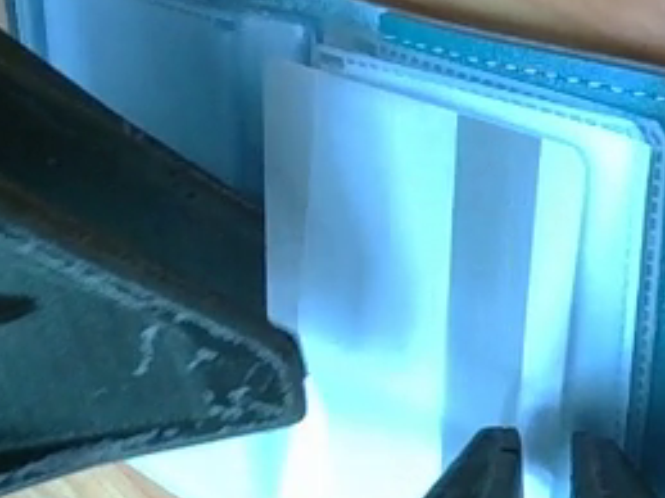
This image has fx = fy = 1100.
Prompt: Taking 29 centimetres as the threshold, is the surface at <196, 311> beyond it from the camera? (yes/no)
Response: no

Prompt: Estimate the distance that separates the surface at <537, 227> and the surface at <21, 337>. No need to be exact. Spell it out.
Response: seven centimetres

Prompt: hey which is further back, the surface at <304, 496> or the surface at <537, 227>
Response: the surface at <304, 496>

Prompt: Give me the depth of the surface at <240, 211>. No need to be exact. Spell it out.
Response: eighteen centimetres

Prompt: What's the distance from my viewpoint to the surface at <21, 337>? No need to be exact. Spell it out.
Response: fifteen centimetres

